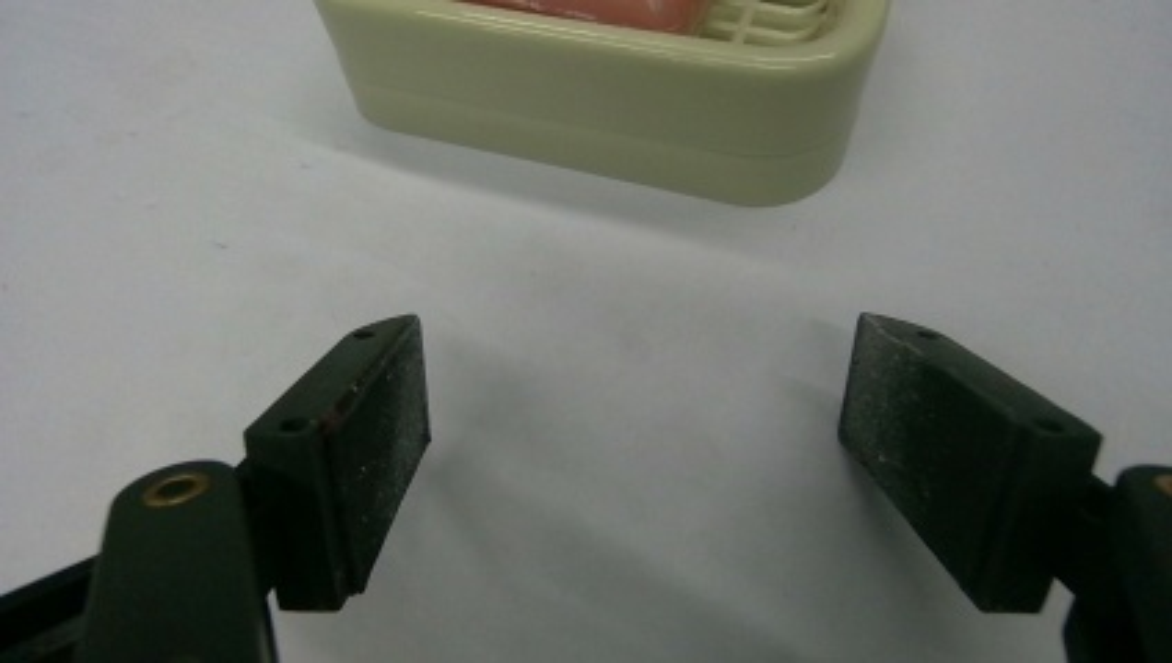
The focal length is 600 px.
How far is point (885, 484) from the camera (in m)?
0.082
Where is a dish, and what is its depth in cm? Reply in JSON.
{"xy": [609, 111], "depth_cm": 12.0}
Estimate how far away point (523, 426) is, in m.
0.110
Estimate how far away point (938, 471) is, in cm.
7.1
